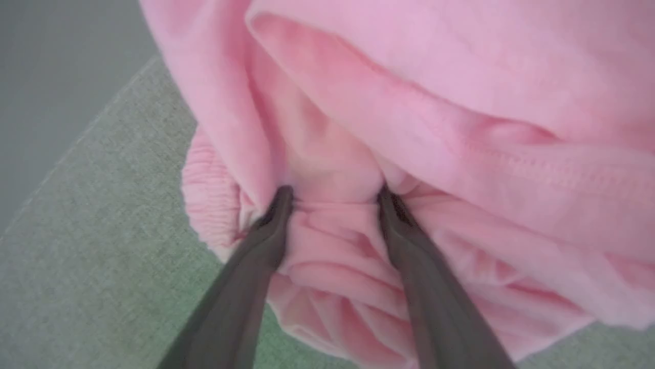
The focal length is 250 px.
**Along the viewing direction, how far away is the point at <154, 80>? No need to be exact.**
Roughly 115 mm from the viewpoint.

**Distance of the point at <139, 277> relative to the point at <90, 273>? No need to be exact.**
It's about 24 mm.

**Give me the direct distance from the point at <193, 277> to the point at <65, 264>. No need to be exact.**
63 mm or so.

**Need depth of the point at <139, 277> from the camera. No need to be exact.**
Looks like 108 mm.

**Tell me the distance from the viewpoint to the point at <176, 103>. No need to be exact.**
The depth is 113 mm.

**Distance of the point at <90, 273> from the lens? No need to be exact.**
Roughly 109 mm from the viewpoint.

